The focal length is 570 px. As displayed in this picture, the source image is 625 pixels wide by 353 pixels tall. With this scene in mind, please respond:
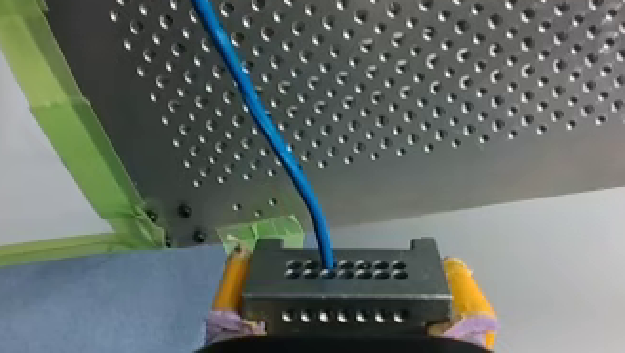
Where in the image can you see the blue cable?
[248,96]

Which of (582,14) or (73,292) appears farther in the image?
(73,292)

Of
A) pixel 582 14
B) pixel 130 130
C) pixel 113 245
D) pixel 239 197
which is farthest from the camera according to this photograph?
pixel 113 245

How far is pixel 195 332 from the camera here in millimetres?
653

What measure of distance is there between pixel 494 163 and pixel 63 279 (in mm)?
464

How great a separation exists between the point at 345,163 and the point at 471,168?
0.096m

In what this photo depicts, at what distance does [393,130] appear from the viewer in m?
0.416

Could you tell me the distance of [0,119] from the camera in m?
0.426

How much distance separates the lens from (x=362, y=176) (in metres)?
0.441

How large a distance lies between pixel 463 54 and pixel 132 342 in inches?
19.15

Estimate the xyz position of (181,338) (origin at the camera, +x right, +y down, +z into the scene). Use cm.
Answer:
(-14.7, 18.3, 65.3)

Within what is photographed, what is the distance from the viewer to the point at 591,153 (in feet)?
1.367

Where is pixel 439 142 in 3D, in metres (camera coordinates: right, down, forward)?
(0.093, -0.025, 0.417)

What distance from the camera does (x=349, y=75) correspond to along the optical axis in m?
0.386

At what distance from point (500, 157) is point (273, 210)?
0.601 feet

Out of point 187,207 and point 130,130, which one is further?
point 187,207

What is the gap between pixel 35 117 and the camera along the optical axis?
42.2 centimetres

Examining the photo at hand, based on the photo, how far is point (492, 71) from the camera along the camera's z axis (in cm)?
37.8

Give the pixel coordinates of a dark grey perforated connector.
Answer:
(345, 287)
